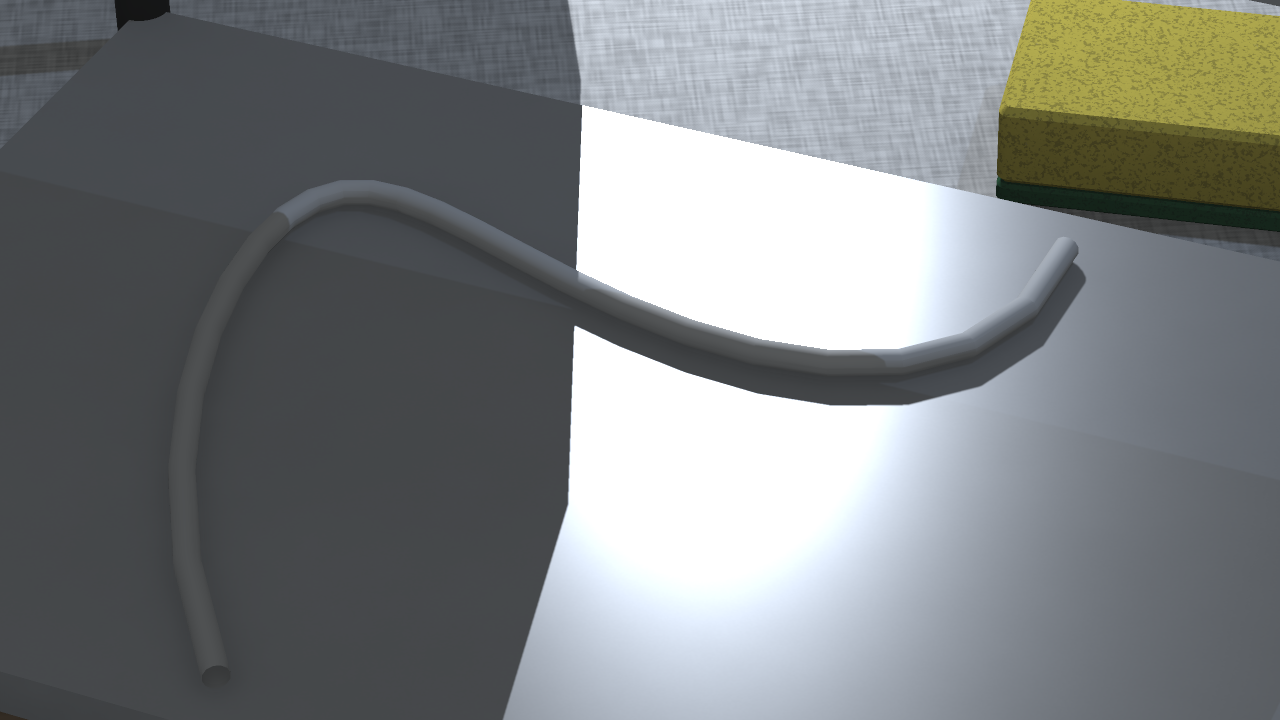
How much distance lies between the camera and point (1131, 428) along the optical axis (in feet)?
3.543

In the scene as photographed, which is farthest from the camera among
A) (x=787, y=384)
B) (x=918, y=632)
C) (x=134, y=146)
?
(x=134, y=146)

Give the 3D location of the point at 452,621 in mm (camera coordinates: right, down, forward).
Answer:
(-44, 62, 1024)

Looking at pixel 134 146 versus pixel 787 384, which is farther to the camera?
pixel 134 146

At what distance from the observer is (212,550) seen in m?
1.047

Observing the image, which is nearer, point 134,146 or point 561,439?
point 561,439

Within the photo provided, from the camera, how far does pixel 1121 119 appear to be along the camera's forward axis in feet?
3.822

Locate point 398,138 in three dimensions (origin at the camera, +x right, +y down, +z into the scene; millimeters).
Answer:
(-66, -61, 1192)

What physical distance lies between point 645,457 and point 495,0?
245 millimetres

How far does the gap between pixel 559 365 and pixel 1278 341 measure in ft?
0.602

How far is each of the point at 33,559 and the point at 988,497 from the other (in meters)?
0.232

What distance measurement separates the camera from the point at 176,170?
1181 millimetres

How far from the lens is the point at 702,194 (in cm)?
116.7

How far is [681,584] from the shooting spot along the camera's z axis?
3.391 feet

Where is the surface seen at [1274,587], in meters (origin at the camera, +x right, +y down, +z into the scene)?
(0.150, 0.054, 1.029)

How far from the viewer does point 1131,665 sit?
100.7cm

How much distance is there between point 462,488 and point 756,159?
0.162 metres

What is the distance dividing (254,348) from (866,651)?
196 mm

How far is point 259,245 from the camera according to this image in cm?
114.1

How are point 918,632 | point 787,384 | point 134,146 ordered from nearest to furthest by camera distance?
point 918,632
point 787,384
point 134,146

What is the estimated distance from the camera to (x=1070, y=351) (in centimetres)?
110.7

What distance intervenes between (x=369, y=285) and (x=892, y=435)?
0.150 m

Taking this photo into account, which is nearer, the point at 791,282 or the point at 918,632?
the point at 918,632
